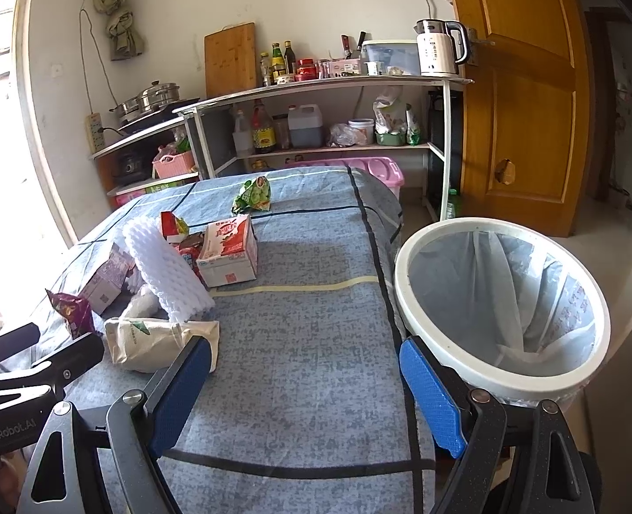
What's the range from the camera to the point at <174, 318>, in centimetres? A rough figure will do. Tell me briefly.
Along the camera's viewing axis, the point at <174, 318> is 19 cm out.
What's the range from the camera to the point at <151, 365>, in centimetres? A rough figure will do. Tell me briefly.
Along the camera's viewing axis, the point at <151, 365> is 16 cm out.
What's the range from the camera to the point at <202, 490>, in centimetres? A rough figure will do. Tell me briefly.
Along the camera's viewing axis, the point at <202, 490> is 10 cm out.
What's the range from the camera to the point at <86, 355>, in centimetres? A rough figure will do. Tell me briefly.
Along the camera's viewing axis, the point at <86, 355> is 10 cm out.
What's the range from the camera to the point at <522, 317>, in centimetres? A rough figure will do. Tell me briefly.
Along the camera's viewing axis, the point at <522, 317> is 29 cm out.
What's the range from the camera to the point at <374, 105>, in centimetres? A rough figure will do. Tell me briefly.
Along the camera's viewing axis, the point at <374, 105> is 105 cm out.
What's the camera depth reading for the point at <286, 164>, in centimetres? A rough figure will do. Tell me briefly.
The camera is separated from the point at <286, 164> by 133 cm.
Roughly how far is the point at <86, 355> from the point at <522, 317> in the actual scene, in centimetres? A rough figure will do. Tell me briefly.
Between the point at <86, 355> and the point at <522, 317>, the distance is 46 cm.
